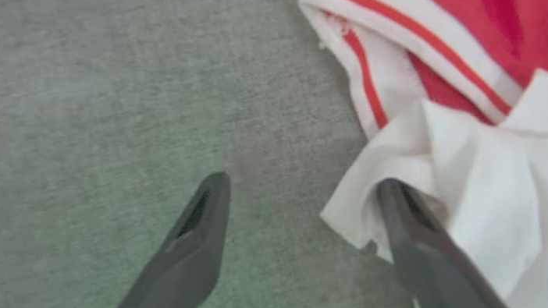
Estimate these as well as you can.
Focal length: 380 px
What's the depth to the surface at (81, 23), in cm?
around 12.0 cm
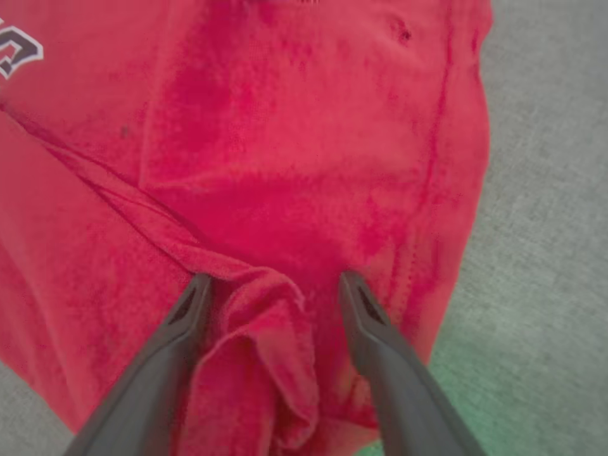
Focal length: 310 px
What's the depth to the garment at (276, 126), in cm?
around 11.6 cm
